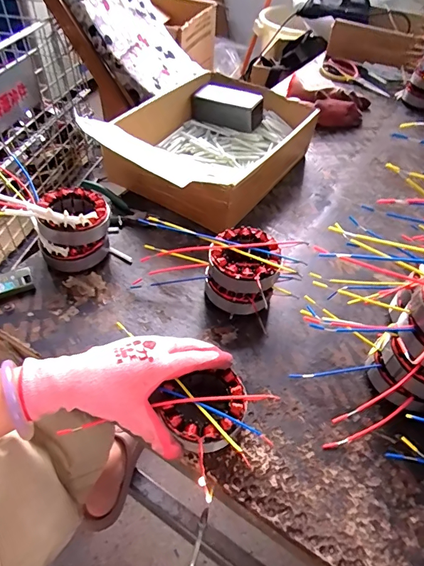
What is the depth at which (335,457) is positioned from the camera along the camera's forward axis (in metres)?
0.391

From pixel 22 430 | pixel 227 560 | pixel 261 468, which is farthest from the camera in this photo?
pixel 227 560

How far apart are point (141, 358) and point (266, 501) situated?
0.173 metres

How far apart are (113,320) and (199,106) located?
0.486 m

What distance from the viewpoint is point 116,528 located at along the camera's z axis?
0.815 m

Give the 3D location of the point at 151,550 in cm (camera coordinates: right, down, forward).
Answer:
(-12.1, 53.6, 79.4)

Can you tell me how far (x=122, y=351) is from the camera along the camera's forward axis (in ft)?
1.183

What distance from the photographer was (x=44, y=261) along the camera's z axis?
1.741ft

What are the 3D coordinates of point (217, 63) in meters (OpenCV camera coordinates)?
(0.028, -1.017, 1.837)

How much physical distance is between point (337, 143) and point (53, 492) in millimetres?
761

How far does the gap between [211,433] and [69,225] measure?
0.286m

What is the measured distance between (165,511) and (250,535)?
235mm

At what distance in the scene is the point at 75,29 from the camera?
1.090 meters

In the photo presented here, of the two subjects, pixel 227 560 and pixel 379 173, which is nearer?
pixel 227 560

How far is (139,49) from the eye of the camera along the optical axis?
119.1 cm

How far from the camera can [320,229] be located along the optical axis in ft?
2.056

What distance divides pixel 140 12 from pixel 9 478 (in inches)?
51.49

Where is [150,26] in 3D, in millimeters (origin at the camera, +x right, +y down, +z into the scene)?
(-194, -806, 1243)

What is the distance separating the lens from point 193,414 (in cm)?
37.8

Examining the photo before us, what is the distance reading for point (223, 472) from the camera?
37.7 cm

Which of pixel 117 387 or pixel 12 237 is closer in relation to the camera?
pixel 117 387

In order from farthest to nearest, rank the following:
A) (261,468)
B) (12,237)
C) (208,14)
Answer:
(208,14) → (12,237) → (261,468)
